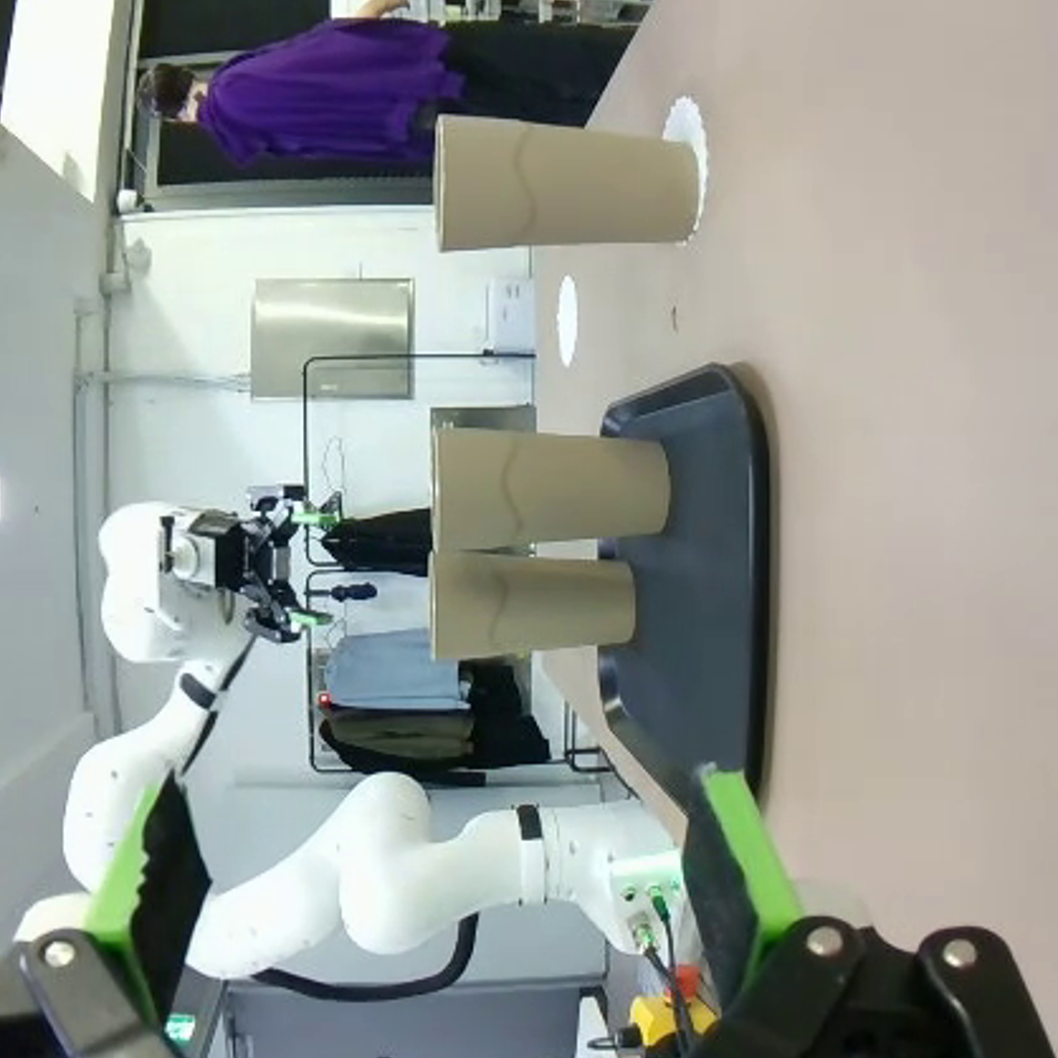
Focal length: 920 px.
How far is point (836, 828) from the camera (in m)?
0.357
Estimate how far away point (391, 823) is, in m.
0.965
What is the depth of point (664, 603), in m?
0.606
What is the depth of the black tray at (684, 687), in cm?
56.5
